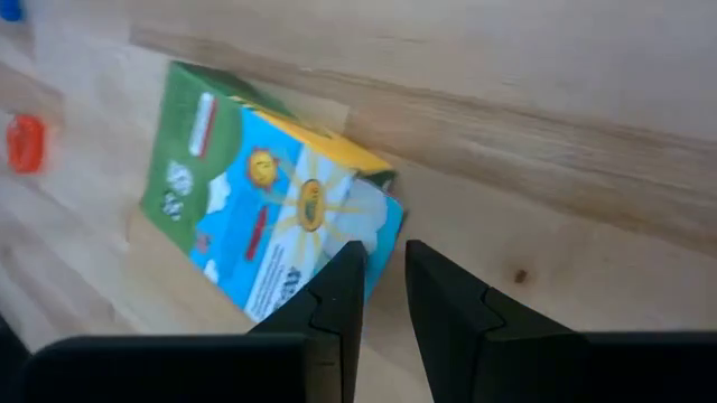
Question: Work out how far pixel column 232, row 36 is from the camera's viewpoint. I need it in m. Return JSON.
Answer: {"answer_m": 0.162}

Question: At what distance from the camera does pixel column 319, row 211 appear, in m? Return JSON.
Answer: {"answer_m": 0.113}

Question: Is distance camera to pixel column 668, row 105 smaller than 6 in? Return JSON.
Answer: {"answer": true}

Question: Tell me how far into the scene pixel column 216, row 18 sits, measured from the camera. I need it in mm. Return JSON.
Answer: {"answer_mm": 166}

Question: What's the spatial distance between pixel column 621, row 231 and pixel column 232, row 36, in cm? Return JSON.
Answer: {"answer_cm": 16.4}

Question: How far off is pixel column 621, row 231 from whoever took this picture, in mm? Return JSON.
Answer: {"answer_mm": 95}

